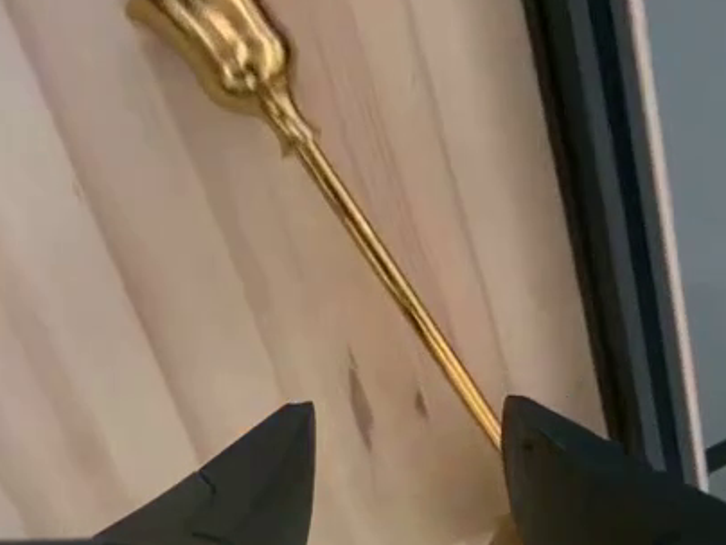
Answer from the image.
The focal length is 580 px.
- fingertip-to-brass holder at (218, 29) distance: 99 mm
